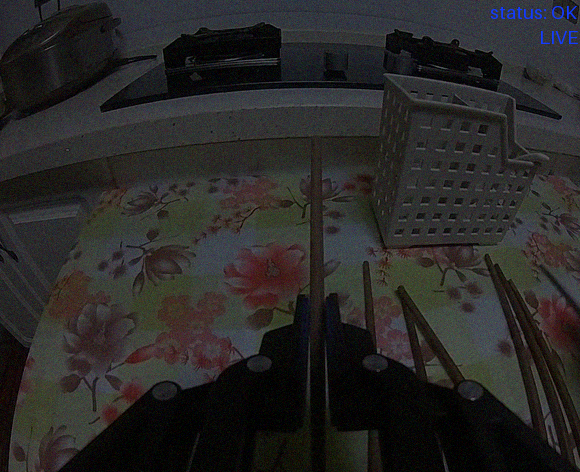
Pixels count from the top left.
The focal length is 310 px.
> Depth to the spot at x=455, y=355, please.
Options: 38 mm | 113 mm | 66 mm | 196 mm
196 mm
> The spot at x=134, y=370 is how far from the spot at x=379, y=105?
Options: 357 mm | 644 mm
357 mm
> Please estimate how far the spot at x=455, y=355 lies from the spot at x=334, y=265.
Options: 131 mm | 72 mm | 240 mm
131 mm
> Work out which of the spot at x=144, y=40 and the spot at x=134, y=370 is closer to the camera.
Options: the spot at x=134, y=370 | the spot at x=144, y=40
the spot at x=134, y=370
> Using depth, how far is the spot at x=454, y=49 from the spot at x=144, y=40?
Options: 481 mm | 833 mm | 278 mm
833 mm
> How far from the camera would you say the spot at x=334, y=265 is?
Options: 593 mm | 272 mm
272 mm
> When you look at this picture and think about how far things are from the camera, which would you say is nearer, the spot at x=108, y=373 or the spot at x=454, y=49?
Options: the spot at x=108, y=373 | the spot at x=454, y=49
the spot at x=108, y=373
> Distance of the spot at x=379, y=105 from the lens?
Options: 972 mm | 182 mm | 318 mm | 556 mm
318 mm
